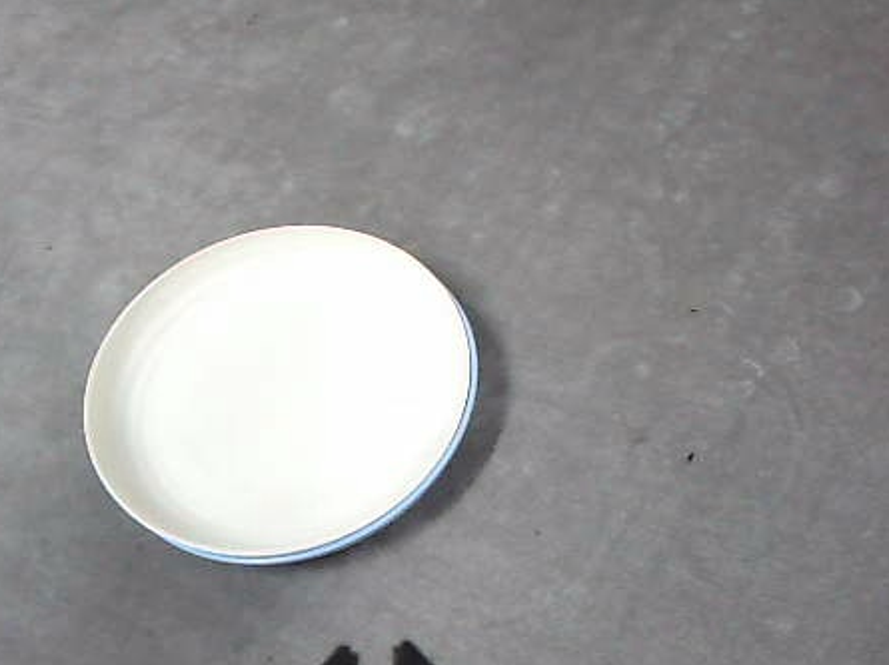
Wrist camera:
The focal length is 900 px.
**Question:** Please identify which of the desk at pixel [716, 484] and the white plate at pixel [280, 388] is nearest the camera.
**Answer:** The desk

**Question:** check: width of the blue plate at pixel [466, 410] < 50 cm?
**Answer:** Yes

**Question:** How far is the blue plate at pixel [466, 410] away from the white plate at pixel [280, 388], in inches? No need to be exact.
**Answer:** 4 in

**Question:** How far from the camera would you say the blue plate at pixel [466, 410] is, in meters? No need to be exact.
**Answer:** 0.43 m

